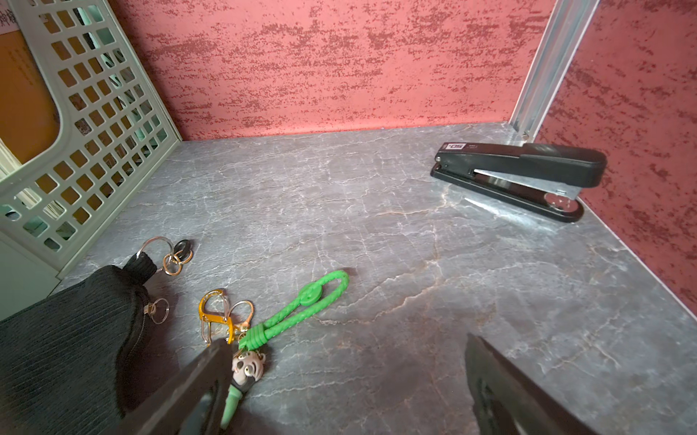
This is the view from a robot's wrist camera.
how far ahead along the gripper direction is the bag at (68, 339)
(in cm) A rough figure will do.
The bag at (68, 339) is 5 cm ahead.
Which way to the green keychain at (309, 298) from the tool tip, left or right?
Left, that's it.
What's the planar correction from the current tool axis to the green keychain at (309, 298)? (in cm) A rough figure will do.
Move the gripper 3 cm left and 6 cm down.
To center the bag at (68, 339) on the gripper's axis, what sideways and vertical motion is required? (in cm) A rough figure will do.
To center the bag at (68, 339) on the tool axis, the gripper moves 19 cm left and 6 cm down.
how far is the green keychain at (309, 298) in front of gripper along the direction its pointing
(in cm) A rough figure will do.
The green keychain at (309, 298): 9 cm.
